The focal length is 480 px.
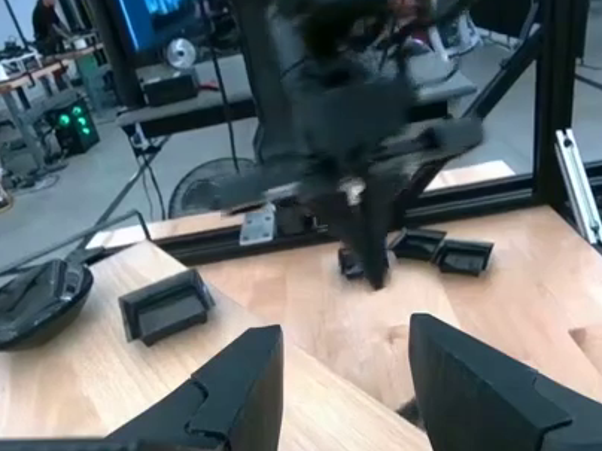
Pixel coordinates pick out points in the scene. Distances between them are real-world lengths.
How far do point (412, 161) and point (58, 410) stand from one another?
0.271 meters

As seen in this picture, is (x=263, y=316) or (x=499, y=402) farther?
(x=263, y=316)

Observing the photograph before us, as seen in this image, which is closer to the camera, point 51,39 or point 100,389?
point 100,389

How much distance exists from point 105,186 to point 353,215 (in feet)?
11.832

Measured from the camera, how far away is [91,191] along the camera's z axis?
11.735 feet

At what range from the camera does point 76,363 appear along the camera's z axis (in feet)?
1.067

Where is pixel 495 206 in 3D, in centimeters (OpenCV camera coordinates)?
(26.8, -2.6, 66.9)

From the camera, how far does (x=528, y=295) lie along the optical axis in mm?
511

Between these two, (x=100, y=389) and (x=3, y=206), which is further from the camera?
(x=3, y=206)

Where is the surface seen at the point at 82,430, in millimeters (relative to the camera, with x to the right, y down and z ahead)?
(-125, 117, 267)

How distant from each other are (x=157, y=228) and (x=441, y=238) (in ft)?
1.596

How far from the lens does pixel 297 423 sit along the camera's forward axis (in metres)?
0.244

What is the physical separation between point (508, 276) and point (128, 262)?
16.11 inches

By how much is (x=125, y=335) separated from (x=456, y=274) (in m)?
0.385

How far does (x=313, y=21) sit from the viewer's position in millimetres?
270

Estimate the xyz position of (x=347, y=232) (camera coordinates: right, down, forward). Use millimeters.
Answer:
(31, 5, 321)

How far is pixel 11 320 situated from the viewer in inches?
13.19

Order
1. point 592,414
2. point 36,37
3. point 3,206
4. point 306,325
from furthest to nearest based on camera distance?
point 36,37, point 3,206, point 306,325, point 592,414

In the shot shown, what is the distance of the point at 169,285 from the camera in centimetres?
35.1

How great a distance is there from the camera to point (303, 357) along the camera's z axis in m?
0.288

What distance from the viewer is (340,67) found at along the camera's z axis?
30.0 centimetres

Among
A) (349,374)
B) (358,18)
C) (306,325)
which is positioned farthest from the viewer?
(306,325)

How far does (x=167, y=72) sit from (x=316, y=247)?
61.0 cm
